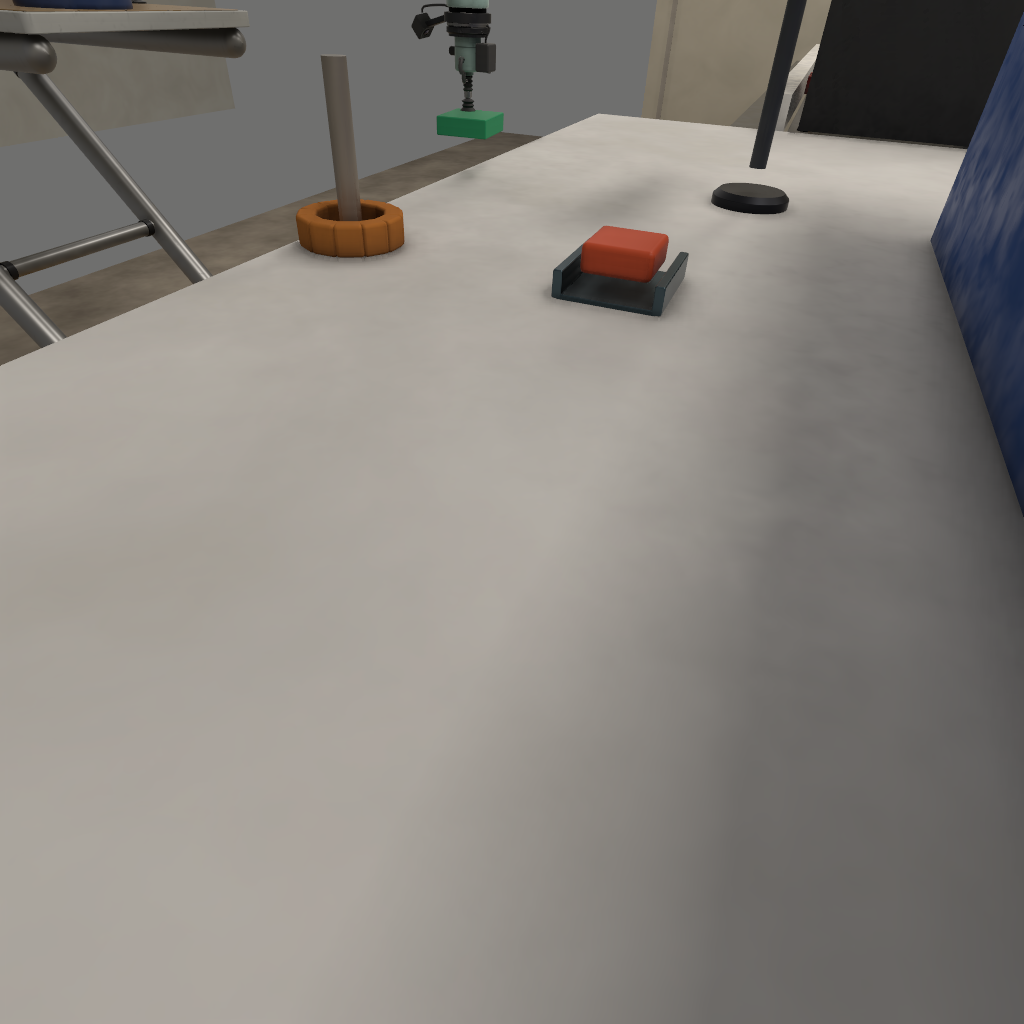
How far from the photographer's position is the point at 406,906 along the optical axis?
0.713ft

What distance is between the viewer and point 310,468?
41.1 cm

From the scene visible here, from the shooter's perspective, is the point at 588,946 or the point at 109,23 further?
the point at 109,23

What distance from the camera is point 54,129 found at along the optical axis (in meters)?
5.105

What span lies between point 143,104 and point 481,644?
7213mm

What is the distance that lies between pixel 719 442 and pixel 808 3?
4.745 m

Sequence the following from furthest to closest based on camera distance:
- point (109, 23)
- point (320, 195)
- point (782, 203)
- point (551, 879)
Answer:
point (320, 195) → point (109, 23) → point (782, 203) → point (551, 879)

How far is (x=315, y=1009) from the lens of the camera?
19.5cm

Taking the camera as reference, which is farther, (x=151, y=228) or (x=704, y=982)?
(x=151, y=228)

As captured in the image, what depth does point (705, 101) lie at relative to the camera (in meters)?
4.312

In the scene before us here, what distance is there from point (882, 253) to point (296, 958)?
0.922 meters

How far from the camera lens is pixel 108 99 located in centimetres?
542.9

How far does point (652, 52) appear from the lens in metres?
4.271

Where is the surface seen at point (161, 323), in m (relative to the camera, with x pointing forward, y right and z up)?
(0.574, -0.303, 0.163)

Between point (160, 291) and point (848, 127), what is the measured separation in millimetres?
2509

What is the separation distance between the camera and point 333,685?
0.933 feet

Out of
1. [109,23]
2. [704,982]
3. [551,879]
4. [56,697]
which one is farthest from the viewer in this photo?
[109,23]

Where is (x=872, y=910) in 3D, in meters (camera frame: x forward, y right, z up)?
(0.221, 0.120, -0.133)

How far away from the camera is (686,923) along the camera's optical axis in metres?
0.216

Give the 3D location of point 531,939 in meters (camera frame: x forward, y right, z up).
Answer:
(0.211, 0.006, -0.136)

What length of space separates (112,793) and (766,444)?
16.15 inches

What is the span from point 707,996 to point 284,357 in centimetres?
49.0

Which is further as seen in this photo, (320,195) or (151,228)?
(320,195)
